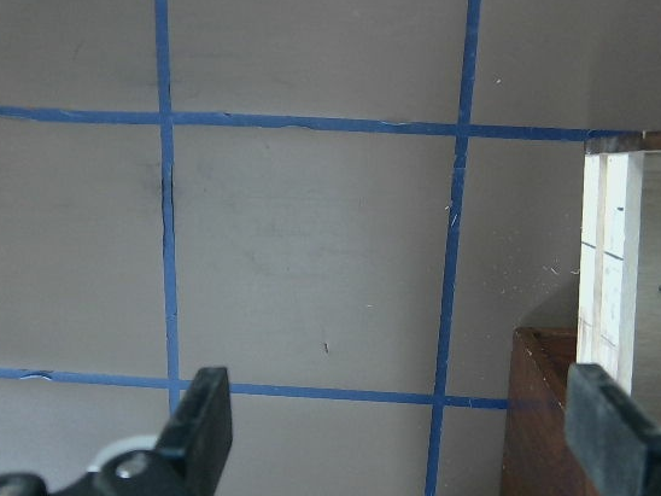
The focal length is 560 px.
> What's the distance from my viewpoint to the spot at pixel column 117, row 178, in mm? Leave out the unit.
476
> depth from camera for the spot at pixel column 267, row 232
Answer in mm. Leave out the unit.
477
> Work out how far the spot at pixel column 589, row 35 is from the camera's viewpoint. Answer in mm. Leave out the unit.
415
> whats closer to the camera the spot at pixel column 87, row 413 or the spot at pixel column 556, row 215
spot at pixel column 556, row 215
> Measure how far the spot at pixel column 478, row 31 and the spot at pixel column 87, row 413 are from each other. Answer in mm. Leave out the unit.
476
